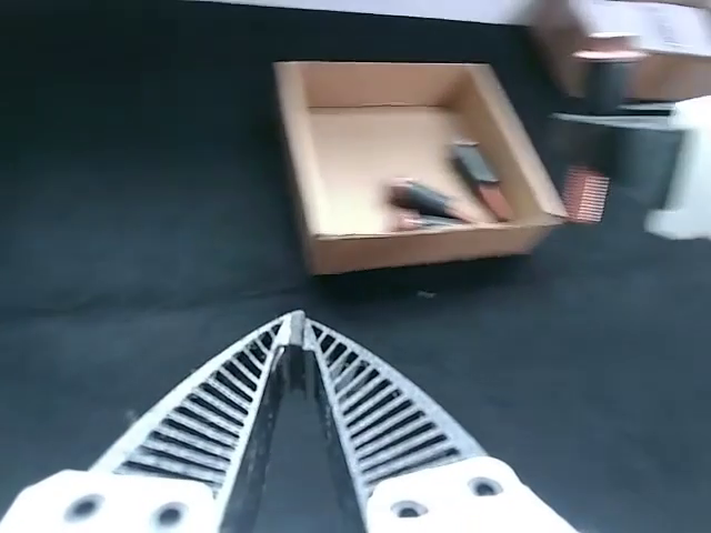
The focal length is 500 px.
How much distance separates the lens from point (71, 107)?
0.307 meters

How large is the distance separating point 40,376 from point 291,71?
225mm

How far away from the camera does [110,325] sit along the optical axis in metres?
0.259

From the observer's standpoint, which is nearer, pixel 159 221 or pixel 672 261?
pixel 159 221

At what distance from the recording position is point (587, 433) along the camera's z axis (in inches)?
11.01

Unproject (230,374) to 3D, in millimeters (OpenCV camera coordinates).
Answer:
(-24, 24, 105)

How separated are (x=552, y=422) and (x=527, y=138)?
9.09 inches

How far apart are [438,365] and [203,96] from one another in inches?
9.17

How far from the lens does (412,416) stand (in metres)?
0.093

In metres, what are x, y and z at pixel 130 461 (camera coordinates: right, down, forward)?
(-0.034, 0.032, 0.081)

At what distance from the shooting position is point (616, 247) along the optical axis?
1.209 ft

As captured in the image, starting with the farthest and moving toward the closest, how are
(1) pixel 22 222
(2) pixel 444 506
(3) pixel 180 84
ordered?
(3) pixel 180 84 > (1) pixel 22 222 > (2) pixel 444 506

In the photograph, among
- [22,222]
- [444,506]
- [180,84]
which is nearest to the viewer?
[444,506]

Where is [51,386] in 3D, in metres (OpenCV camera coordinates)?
(-0.137, 0.059, 0.237)

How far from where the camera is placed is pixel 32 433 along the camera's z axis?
0.736ft

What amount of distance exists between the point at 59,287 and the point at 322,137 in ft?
0.599

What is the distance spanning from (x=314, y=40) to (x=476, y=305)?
251 millimetres

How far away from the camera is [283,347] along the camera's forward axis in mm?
117

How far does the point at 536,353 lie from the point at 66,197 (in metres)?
0.281

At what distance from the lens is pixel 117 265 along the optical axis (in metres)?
0.269

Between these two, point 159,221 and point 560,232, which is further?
point 560,232

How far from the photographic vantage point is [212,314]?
0.273 m

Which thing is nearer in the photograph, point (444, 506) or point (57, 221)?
point (444, 506)
